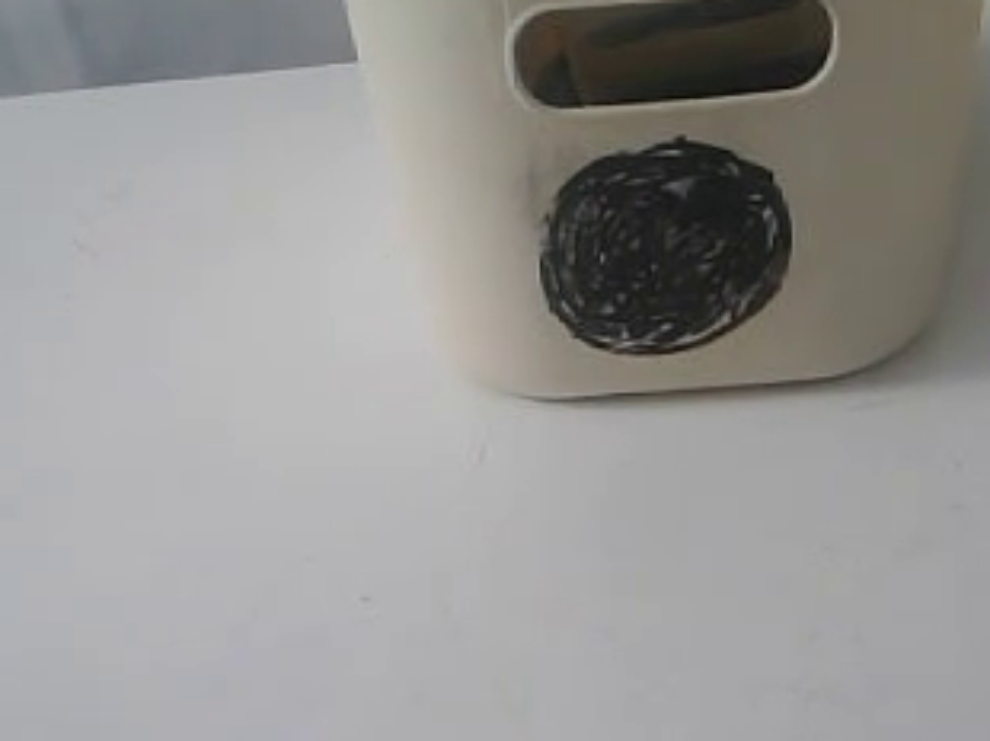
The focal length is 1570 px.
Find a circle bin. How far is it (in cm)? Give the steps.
Location: (672, 113)
Opposite edges: (378, 127), (966, 127)
Apparent span = 966 - 378 = 588 px
True span ~ 13.9 cm
Depth = focal length * true span / apparent span = 1570 * 13.9 / 588 = 37.1 cm
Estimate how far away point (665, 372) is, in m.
0.405
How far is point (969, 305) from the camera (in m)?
0.451
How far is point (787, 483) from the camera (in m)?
0.388
